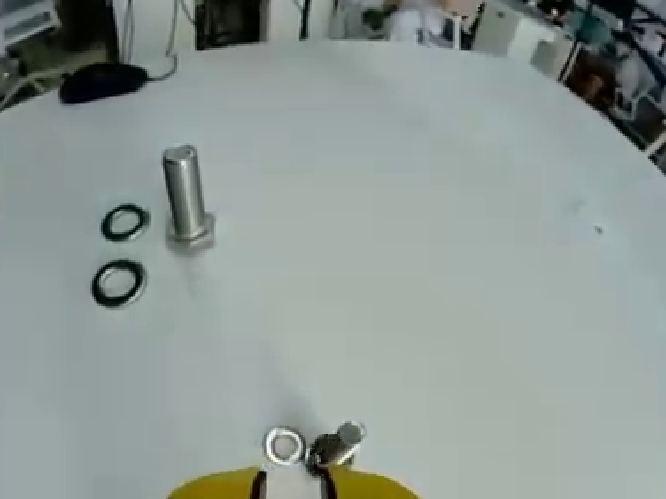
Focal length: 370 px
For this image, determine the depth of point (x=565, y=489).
roughly 0.154 meters
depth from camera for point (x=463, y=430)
roughly 0.172 meters
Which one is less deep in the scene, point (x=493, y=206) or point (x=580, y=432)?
point (x=580, y=432)
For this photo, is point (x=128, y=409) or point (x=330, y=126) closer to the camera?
point (x=128, y=409)
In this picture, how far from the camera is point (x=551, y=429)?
roughly 0.179 meters
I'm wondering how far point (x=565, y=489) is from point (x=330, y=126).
roughly 0.345 meters
